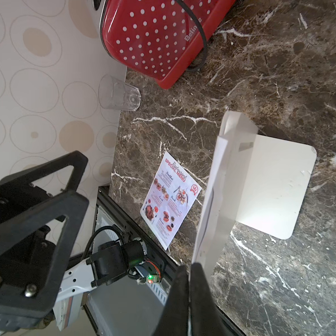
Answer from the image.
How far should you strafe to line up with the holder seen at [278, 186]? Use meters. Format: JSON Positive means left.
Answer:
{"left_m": -0.143}
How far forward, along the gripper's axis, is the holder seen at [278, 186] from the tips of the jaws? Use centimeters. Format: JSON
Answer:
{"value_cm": 19.7}
